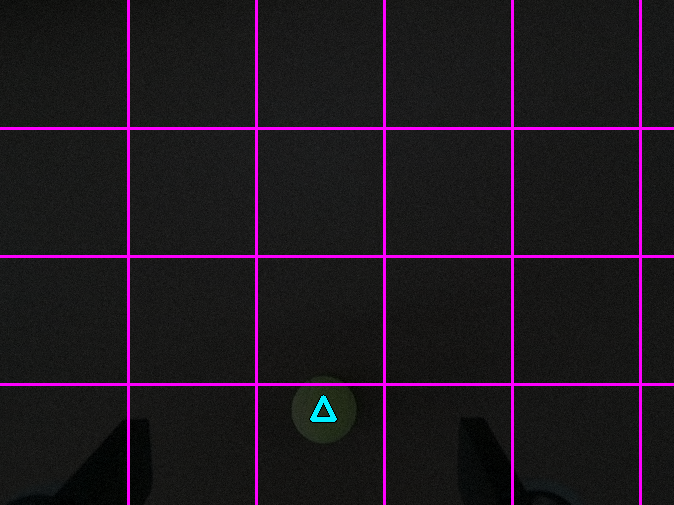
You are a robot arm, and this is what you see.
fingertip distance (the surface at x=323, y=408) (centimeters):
36.0
